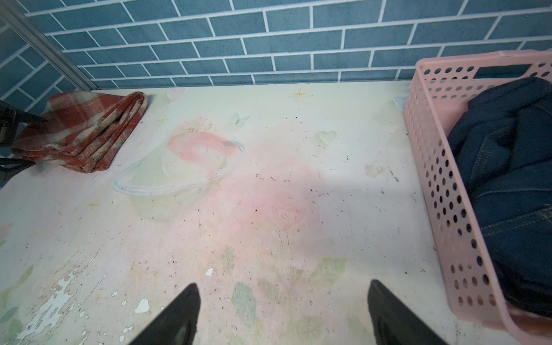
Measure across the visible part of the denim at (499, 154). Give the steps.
Actual span ≈ 27.4 cm
Edge pixels: (499, 85), (499, 281)
Span in pixels = 281 - 85 = 196 px
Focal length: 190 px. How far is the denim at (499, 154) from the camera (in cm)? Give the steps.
Distance = focal length · actual span / span in pixels = 190 · 27.4 / 196 = 26.6 cm
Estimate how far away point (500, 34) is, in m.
0.347
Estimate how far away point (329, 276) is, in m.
0.256
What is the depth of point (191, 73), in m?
0.532
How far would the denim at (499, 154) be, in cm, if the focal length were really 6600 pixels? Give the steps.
Distance = focal length · actual span / span in pixels = 6600 · 27.4 / 196 = 922.7 cm
